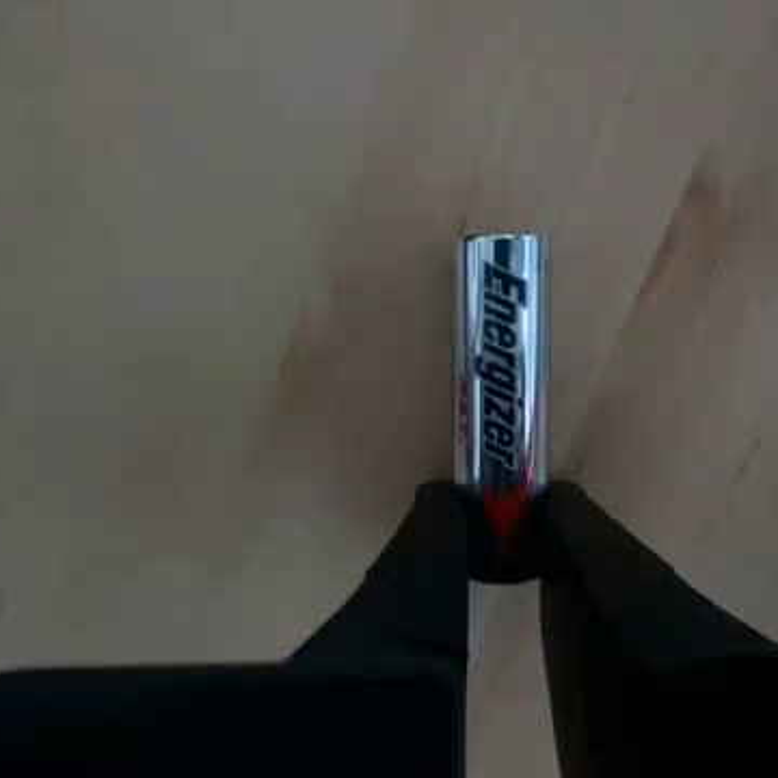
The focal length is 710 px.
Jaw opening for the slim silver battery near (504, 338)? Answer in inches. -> Somewhere near 0.5 in.
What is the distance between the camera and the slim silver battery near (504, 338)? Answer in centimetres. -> Close to 8.7 cm.
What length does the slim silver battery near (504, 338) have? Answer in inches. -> It's about 1.5 in long.
